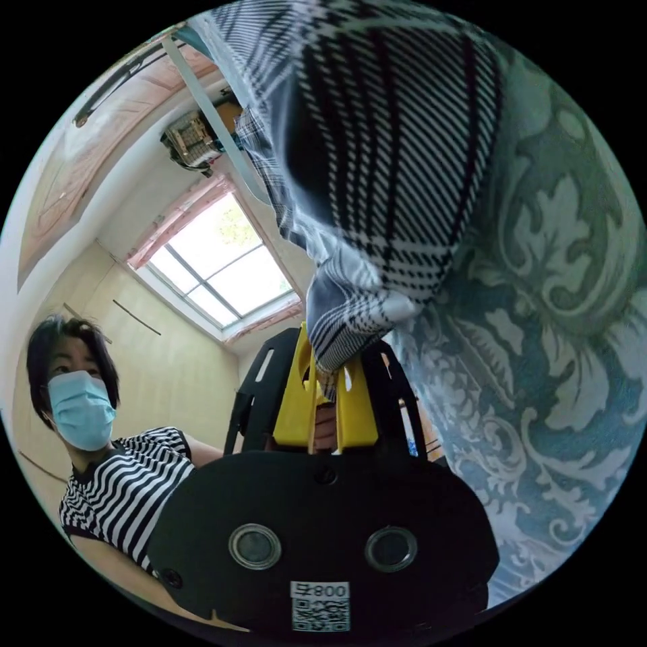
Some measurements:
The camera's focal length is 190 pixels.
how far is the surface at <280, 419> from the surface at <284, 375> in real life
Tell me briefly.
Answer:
2.1 cm or so.
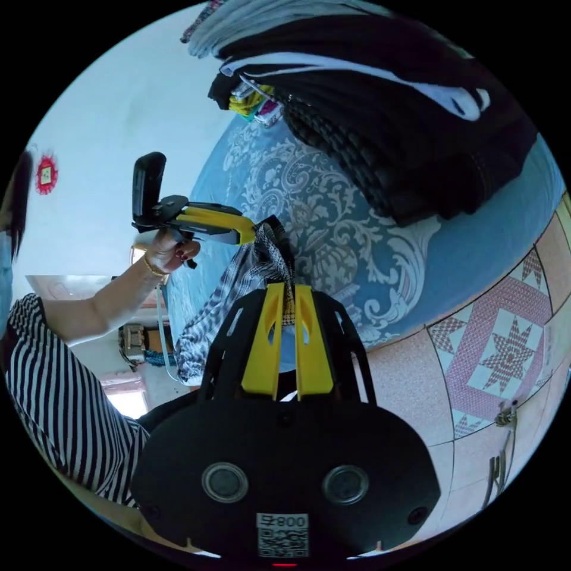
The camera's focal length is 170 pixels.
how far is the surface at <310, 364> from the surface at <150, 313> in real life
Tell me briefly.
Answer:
292.5 cm or so.
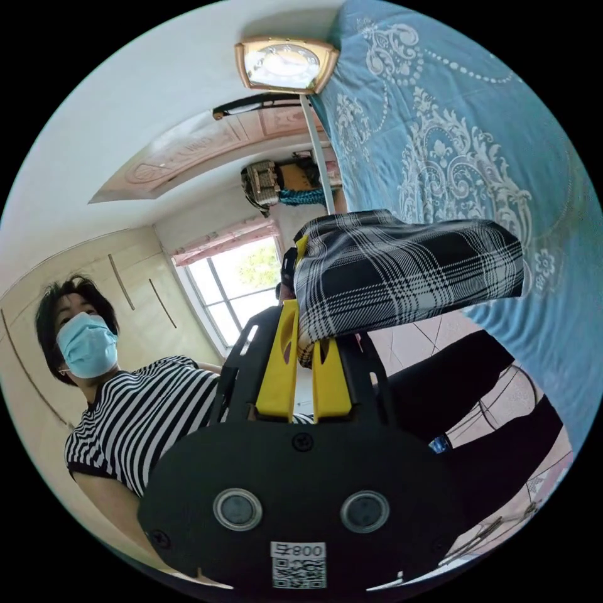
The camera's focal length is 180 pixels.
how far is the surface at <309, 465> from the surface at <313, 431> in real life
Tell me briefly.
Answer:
1.1 cm or so.
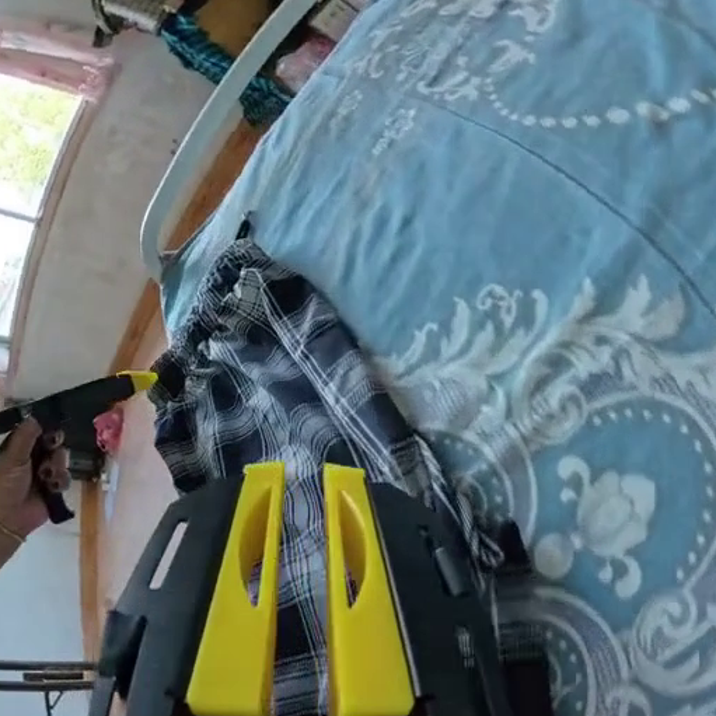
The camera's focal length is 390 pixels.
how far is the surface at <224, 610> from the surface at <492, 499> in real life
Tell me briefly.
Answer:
14.5 cm or so.
